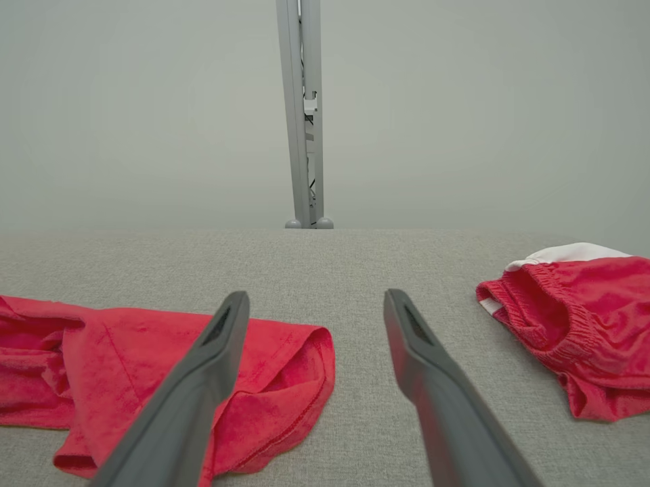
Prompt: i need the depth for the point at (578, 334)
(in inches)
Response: 8.7 inches

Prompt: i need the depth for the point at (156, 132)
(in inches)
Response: 27.3 inches

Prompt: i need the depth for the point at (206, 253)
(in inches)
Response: 16.3 inches

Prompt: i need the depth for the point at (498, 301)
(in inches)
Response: 11.4 inches

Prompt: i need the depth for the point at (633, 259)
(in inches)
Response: 11.9 inches

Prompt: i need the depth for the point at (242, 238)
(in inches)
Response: 18.1 inches

